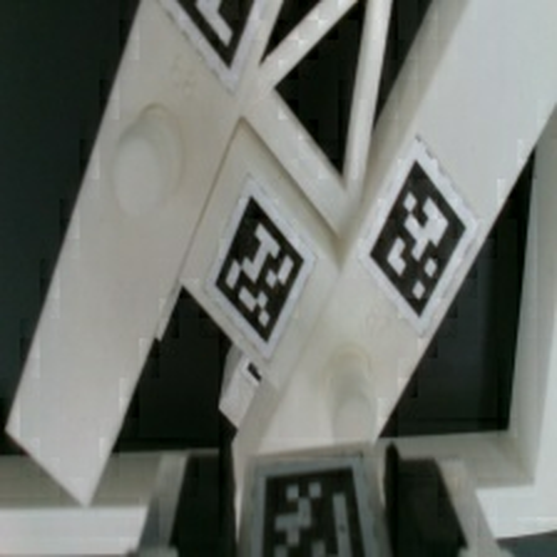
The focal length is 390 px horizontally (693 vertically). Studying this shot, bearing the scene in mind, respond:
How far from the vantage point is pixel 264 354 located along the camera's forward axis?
13.1 cm

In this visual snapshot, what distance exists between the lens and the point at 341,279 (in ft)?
0.413

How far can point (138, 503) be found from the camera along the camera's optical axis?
0.746ft

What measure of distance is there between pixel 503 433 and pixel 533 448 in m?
0.022

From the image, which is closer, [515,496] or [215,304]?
[215,304]

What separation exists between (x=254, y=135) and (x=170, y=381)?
0.147 metres

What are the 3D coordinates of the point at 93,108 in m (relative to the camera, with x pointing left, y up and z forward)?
(0.100, 0.049, 0.209)

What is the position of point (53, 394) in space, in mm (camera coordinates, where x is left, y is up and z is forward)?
(78, -23, 134)

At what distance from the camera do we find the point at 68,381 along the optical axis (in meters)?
0.132

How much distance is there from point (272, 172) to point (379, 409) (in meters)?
0.058

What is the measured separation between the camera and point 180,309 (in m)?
0.233

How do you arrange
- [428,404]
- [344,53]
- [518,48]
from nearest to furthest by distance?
[518,48] → [344,53] → [428,404]

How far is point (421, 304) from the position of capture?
127 millimetres

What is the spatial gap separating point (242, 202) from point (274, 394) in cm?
4.0

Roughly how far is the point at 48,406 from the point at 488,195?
148 millimetres

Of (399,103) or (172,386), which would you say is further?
(172,386)

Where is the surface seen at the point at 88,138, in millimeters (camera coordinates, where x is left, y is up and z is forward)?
(104, 41, 212)

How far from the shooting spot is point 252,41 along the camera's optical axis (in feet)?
0.374

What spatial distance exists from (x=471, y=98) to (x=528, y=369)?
148 mm

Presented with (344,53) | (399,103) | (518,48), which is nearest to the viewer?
(518,48)

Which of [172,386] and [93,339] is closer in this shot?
[93,339]

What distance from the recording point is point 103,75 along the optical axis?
8.08 inches

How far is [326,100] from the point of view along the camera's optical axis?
0.678 ft
